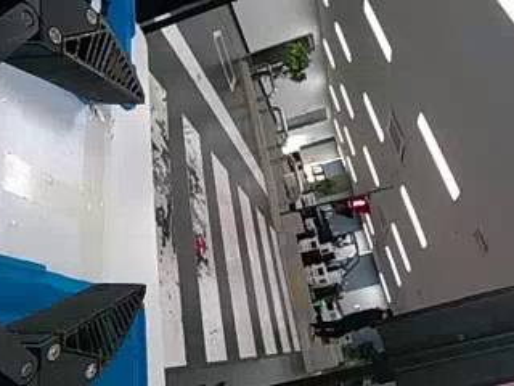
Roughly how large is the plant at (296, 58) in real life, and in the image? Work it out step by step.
Physical size ≈ 96.8 cm
Edge pixels: (296, 42), (296, 81)
Apparent size = 81 - 42 = 39 px
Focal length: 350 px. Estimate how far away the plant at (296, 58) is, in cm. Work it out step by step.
Depth = focal length × physical size / apparent size = 350 × 96.8 / 39 = 868.7 cm
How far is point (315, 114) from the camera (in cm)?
878.4
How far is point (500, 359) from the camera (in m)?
1.394
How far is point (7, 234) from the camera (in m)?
0.377
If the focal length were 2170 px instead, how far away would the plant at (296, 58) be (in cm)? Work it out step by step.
Depth = focal length × physical size / apparent size = 2170 × 96.8 / 39 = 5386.1 cm
